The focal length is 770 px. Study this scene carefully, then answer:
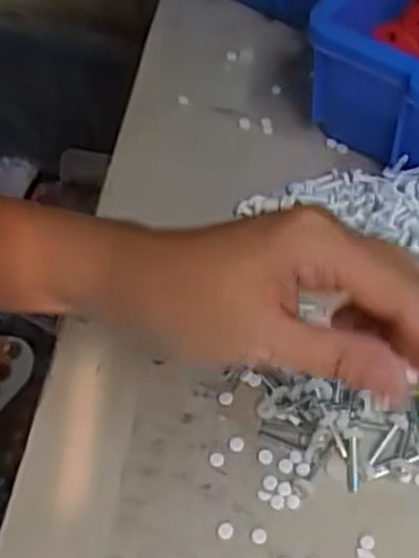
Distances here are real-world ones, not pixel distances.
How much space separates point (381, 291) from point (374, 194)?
20.8cm

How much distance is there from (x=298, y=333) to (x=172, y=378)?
0.152 meters

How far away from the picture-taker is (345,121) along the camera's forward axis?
496mm

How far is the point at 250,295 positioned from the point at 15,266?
0.384 feet

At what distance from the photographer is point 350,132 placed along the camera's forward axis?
0.503m

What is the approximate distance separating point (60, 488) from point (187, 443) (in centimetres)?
6.6

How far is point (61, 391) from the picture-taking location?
1.402 feet

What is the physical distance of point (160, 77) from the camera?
1.801 ft

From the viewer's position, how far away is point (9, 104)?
1.068 meters

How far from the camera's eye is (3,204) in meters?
0.363

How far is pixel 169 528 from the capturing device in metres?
0.381

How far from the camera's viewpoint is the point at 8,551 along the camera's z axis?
37.8 cm

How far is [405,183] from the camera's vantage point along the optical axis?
466 millimetres

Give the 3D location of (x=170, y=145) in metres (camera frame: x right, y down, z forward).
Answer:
(-0.027, -0.097, 0.569)

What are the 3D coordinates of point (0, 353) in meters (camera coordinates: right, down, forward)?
(-0.247, 0.091, 0.962)

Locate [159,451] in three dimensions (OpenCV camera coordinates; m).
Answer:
(-0.025, 0.090, 0.404)
